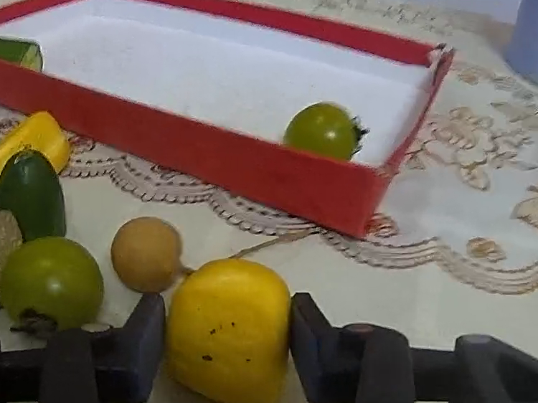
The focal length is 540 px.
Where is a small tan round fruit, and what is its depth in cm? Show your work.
Position in the image: (148, 245)
Endpoints: (110, 254), (180, 254)
Size in pixels = 180 − 110 = 70 px
Real size ≈ 2.5 cm
Depth = focal length × real size / size in pixels = 540 × 2.5 / 70 = 19.3 cm
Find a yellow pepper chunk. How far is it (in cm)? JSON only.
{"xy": [40, 132], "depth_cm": 24.2}
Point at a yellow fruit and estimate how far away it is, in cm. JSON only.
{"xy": [227, 323], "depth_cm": 13.0}
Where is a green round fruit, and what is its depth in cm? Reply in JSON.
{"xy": [52, 277], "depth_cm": 15.1}
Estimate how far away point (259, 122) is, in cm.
30.8
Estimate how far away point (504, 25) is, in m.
0.58
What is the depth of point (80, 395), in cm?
7.1
